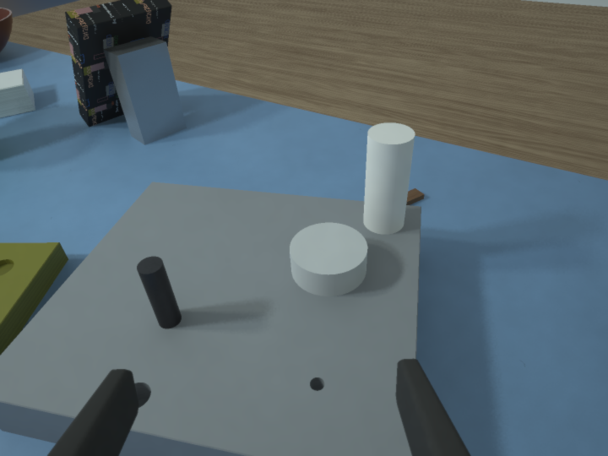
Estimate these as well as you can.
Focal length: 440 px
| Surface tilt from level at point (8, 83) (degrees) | 1 degree |
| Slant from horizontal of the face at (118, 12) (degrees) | 33 degrees |
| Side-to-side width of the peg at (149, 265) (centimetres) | 1.2 cm |
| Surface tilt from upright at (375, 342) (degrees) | 90 degrees |
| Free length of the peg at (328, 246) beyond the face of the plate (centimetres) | 1.7 cm |
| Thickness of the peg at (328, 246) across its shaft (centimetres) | 4.5 cm |
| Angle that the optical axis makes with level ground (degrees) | 39 degrees |
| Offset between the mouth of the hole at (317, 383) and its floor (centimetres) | 0.7 cm |
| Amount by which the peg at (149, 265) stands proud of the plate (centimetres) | 4.1 cm |
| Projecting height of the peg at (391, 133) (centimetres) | 6.5 cm |
